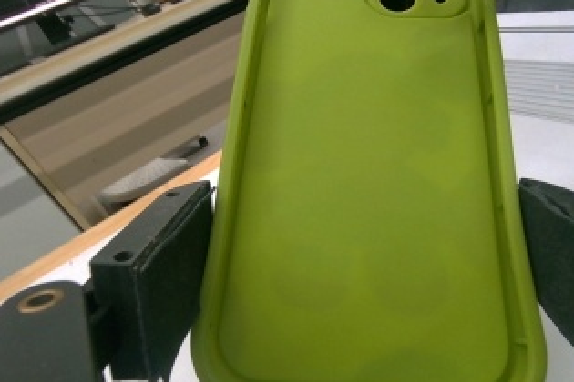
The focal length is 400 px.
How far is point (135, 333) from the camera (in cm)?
6.2
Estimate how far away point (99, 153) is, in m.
1.311
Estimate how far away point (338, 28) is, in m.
0.119
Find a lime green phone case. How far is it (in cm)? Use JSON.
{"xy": [370, 293], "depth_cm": 8.9}
